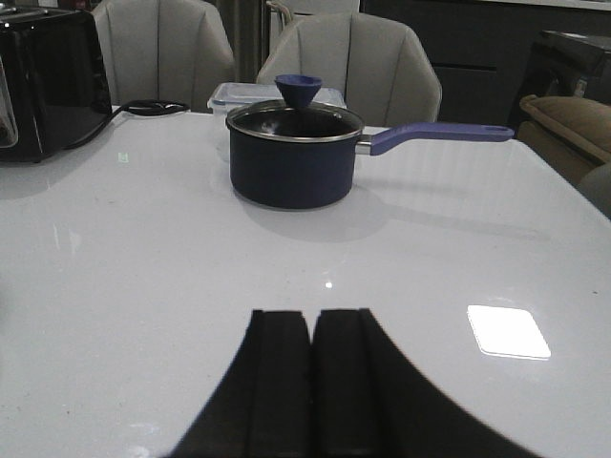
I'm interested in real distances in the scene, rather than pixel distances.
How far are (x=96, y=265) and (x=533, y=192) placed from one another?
584 mm

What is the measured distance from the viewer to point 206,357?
1.152ft

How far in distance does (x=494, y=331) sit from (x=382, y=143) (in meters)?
0.273

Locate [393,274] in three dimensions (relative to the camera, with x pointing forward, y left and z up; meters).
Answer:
(0.468, -0.091, -0.056)

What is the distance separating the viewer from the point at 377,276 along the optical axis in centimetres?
46.2

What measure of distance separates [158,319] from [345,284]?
0.170 metres

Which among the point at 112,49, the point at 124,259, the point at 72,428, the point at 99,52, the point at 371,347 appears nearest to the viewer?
the point at 371,347

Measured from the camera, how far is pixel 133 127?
815 mm

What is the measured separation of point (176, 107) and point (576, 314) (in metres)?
0.753

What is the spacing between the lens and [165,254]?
471mm

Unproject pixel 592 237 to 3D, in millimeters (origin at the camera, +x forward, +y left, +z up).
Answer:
(570, -348, -23)

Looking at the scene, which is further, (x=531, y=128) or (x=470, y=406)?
(x=531, y=128)

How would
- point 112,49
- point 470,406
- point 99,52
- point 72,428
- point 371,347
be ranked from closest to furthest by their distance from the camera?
point 371,347
point 72,428
point 470,406
point 99,52
point 112,49

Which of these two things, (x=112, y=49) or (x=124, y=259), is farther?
(x=112, y=49)

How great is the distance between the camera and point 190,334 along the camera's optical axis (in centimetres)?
37.2

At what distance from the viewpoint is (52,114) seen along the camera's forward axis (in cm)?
63.4

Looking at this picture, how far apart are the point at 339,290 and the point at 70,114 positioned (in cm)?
49.1

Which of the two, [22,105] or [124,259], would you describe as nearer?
[124,259]

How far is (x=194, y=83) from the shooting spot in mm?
1506

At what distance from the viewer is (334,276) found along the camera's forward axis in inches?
17.99

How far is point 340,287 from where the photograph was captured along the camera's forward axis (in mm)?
441

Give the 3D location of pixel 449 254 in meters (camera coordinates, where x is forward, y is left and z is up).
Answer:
(0.510, -0.159, -0.039)

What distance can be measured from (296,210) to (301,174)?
52mm
